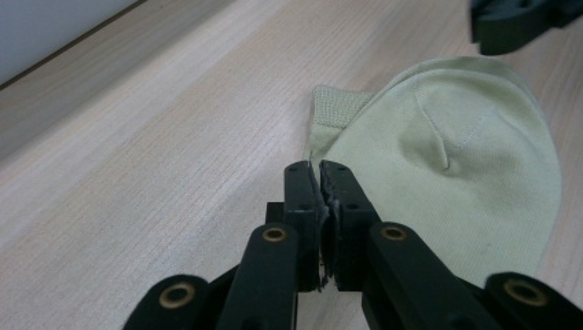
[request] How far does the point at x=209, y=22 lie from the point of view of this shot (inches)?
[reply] 6.0 in
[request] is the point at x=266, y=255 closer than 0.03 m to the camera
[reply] No
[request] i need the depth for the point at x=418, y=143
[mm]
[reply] 116 mm
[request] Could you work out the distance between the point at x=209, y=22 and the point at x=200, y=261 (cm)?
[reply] 11.8 cm
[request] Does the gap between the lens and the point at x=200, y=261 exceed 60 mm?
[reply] Yes
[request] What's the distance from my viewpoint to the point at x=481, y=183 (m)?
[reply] 0.110 m
